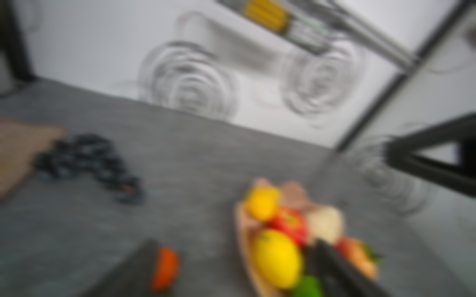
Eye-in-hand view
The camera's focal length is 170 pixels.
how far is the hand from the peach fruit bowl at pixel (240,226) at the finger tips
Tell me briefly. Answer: About 17.1cm from the peach fruit bowl at pixel (240,226).
